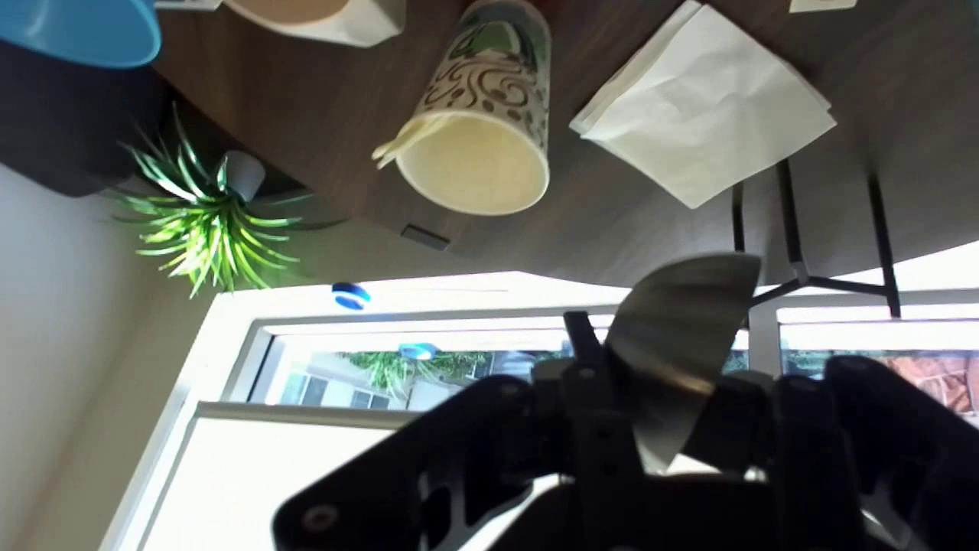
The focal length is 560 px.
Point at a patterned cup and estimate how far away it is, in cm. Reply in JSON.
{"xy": [489, 85], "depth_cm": 29.1}
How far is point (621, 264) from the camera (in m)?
0.59
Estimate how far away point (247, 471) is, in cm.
119.1
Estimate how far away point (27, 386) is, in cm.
124.2
